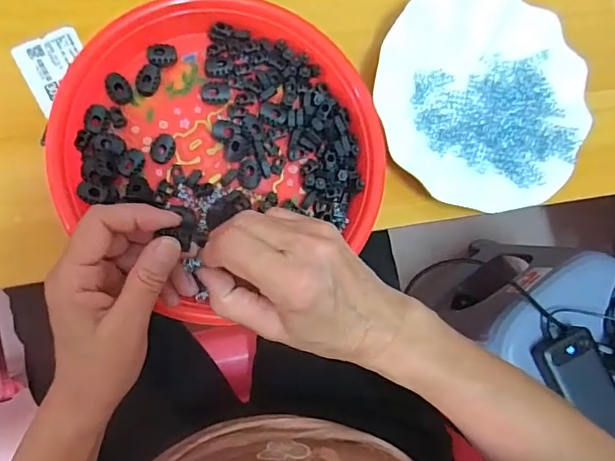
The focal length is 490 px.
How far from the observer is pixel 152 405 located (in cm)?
49.5

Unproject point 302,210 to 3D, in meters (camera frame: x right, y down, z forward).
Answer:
(-0.005, -0.014, 0.383)

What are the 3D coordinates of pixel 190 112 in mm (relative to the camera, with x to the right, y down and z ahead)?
(-92, -90, 385)

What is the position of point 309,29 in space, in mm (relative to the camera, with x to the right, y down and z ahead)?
(0, -154, 398)

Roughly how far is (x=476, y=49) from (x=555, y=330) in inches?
15.43

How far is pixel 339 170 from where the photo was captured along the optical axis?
0.40 m

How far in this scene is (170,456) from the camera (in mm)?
376

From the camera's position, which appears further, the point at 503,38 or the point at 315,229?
the point at 503,38

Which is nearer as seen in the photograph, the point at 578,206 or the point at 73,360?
the point at 73,360

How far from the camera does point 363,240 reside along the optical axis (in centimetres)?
37.7

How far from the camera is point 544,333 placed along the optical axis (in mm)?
647

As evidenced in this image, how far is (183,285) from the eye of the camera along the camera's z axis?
0.965 feet

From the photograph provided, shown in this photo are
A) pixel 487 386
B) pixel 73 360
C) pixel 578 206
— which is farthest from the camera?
pixel 578 206

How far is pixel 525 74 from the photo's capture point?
0.45 metres

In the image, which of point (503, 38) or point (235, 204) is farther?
point (503, 38)

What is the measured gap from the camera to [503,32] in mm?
449

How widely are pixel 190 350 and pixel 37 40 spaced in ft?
1.05

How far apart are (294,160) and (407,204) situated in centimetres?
11.6

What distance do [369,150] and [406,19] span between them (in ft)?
0.38

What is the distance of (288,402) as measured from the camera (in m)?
0.52

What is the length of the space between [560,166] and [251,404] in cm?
37.7

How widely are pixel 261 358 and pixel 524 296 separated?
1.164 feet

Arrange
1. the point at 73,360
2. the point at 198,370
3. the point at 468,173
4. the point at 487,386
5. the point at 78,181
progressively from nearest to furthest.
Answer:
the point at 73,360 < the point at 487,386 < the point at 78,181 < the point at 468,173 < the point at 198,370
